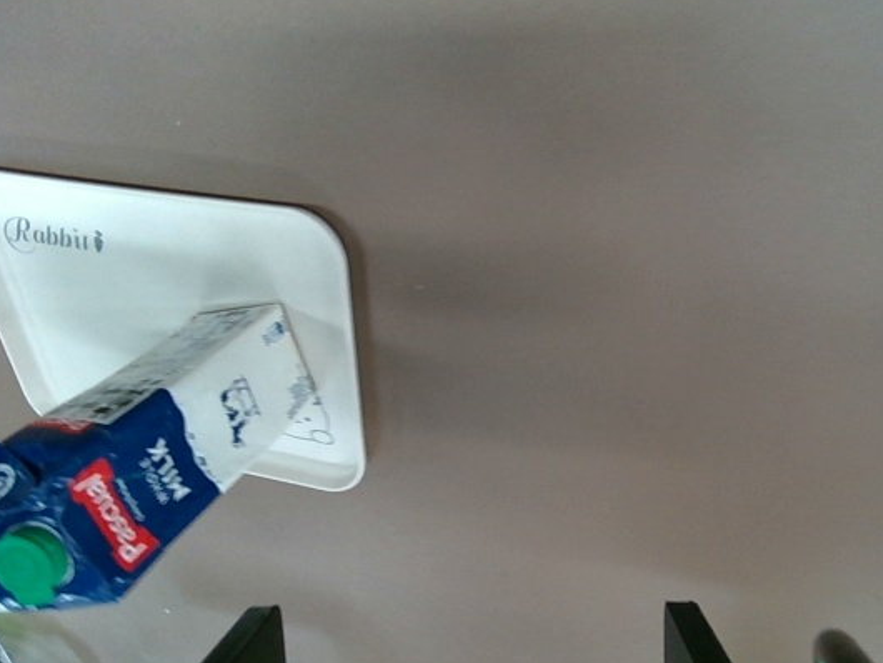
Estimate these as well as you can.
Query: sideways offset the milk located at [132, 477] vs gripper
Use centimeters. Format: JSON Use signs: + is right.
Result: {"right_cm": -17.8}
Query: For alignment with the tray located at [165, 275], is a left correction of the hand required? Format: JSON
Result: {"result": true}
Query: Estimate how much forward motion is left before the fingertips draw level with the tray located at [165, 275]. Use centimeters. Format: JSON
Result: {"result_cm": 28.7}
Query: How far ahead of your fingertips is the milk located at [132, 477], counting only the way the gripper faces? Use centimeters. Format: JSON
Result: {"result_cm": 15.5}
